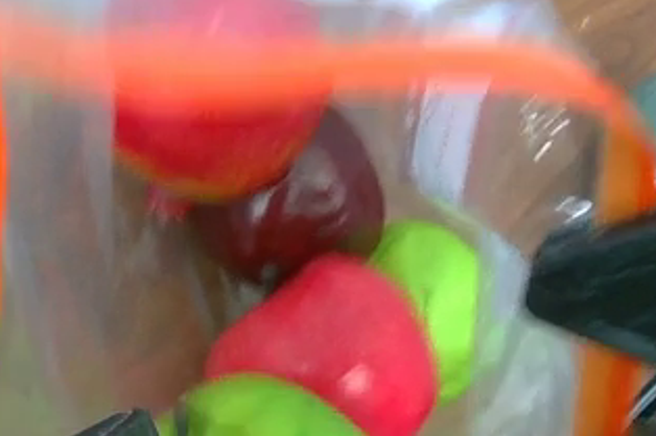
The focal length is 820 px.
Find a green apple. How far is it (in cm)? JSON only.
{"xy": [427, 257], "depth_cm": 33.0}
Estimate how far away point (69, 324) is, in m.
0.31
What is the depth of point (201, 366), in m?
0.34
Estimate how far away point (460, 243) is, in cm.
34.7
